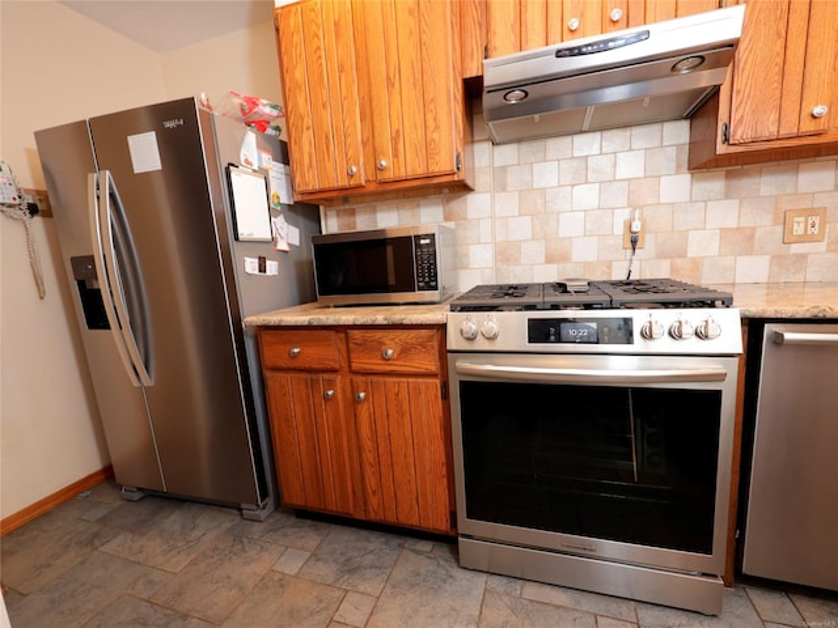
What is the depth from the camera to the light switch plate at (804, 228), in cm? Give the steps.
Edge pixels: (783, 225), (826, 225)
Physical span parallel to the image plane ≈ 16.6 cm
Span in pixels = 826 - 783 = 43 px
Focal length ≈ 380 px
Distance from the camera = focal length · physical span / span in pixels = 380 · 16.6 / 43 = 146.7 cm
